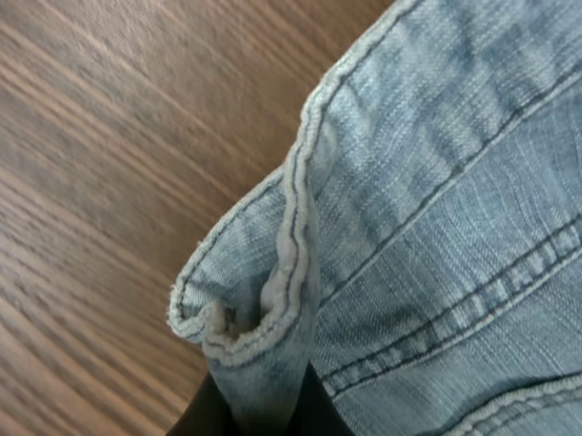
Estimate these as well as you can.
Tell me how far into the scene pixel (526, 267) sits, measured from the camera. 0.112 meters.
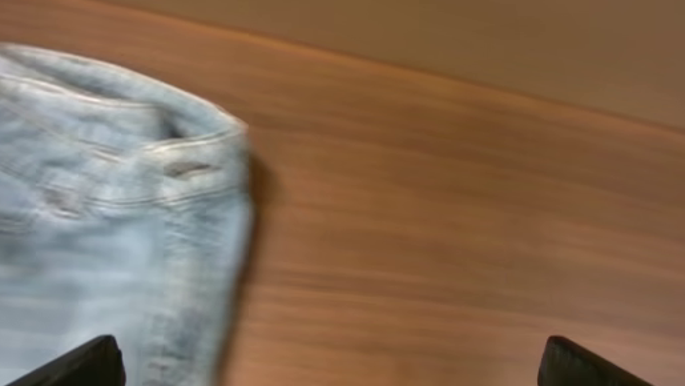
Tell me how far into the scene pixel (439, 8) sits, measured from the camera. 0.375 meters.
